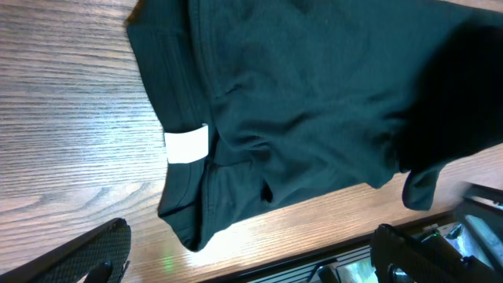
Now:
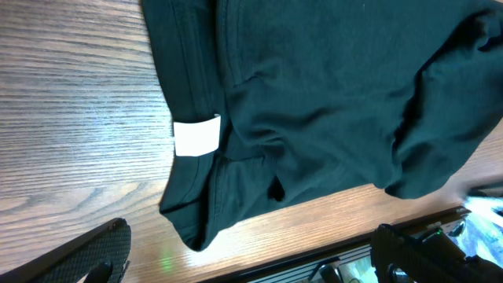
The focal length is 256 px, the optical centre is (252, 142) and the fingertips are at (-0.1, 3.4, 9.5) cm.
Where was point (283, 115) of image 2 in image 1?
[266, 121]
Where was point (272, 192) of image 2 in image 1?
[264, 193]
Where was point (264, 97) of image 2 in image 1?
[245, 106]
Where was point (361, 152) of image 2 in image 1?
[348, 153]
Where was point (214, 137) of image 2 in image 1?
[203, 145]
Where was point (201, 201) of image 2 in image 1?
[196, 204]
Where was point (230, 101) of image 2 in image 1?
[214, 111]
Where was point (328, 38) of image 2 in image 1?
[298, 51]
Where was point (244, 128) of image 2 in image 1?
[229, 135]
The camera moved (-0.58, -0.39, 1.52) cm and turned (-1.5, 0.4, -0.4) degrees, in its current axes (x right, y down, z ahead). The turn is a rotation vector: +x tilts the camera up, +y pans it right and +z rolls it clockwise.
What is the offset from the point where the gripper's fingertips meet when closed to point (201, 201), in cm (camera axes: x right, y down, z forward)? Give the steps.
Same point in image 1: (196, 204)
Lens distortion: small
With the camera's turn undone = (196, 204) rotated by (1.5, -0.4, 0.4) degrees = (194, 197)
Shift in x = 194 - 201 = -7 px, too small to triangulate
Depth ≈ 22.3 cm
Right of the camera = (x - centre x) · depth / focal length = (201 - 252) · 22.3 / 256 = -4.4 cm
Down from the camera = (y - centre y) · depth / focal length = (201 - 142) · 22.3 / 256 = 5.1 cm
Offset = (right, down, depth) - fingertips = (-4.4, 5.1, 22.3) - (-0.1, 3.4, 9.5) = (-4.3, 1.7, 12.8) cm
Between the fingers? no
